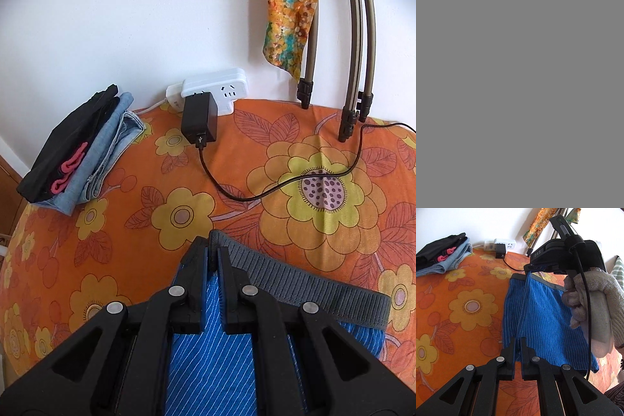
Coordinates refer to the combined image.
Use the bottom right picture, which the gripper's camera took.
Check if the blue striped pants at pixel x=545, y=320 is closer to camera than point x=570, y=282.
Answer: no
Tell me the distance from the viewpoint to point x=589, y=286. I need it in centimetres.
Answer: It's about 10.2 centimetres away.
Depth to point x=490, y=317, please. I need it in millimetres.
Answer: Approximately 182 millimetres.
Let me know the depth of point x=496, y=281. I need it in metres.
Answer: 0.254 metres, roughly.
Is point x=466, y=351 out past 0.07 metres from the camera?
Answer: yes
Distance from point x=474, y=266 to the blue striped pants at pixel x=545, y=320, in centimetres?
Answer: Looks like 27.1 centimetres.
